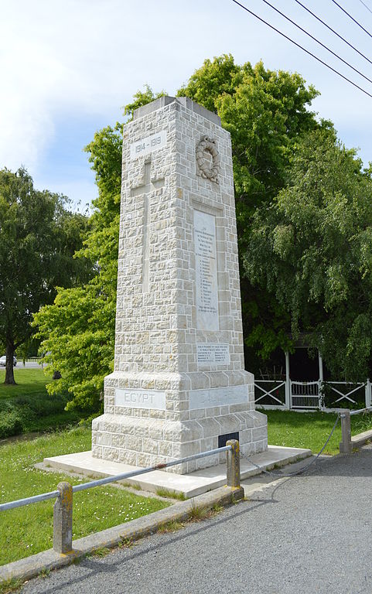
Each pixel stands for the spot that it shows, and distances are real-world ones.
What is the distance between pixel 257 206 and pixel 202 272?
9854mm

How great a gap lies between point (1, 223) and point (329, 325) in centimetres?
1834

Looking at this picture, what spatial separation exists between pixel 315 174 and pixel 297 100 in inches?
253

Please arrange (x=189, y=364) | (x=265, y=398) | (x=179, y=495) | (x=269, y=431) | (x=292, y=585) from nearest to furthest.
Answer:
(x=292, y=585)
(x=179, y=495)
(x=189, y=364)
(x=269, y=431)
(x=265, y=398)

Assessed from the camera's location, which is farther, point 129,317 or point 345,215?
point 345,215

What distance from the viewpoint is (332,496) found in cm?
695

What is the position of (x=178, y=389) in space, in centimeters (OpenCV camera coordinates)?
(-13, 157, 834)

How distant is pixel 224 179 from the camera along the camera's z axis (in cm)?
1029

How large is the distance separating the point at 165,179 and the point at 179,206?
0.67m

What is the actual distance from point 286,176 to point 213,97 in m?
5.41

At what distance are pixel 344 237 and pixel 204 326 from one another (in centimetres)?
702

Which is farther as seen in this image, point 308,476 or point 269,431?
point 269,431

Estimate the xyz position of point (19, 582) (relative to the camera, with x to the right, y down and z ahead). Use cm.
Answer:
(-146, 250, 430)

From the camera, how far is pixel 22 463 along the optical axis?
9.76m

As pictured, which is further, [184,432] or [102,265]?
[102,265]

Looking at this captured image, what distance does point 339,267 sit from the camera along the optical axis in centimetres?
1373

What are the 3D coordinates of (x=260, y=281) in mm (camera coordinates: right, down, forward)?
(2553, -545, 16906)

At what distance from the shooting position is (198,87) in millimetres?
20016

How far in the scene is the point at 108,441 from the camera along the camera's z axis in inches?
368

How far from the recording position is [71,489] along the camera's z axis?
4.88 meters

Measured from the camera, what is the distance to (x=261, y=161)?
59.6 ft

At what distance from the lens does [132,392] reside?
9195 mm

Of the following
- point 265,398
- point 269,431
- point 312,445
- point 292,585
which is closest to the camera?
point 292,585
